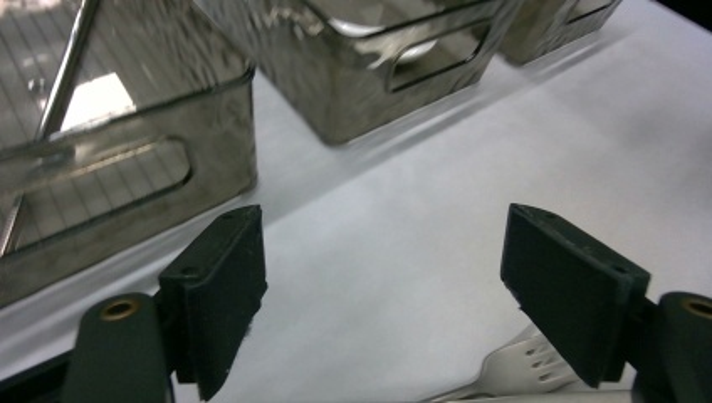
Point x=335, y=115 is 0.027 meters above the table.
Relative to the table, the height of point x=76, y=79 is 0.000 meters.
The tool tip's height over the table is 0.076 meters.
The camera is 0.173 meters above the table.
